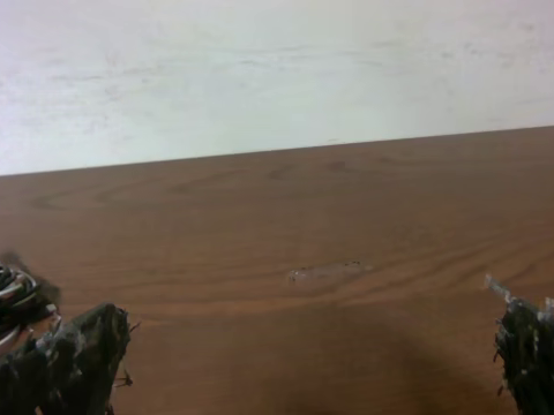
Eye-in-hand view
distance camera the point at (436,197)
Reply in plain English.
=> About 18 inches from the camera.
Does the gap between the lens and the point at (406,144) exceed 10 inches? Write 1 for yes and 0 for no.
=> 1
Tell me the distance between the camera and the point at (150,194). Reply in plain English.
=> Roughly 21 inches.
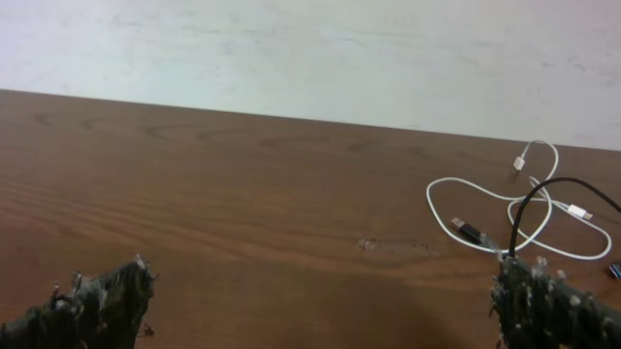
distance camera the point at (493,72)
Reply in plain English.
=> About 21 inches from the camera.
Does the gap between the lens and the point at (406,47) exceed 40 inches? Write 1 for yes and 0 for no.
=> 0
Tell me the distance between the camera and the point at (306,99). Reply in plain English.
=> Roughly 24 inches.
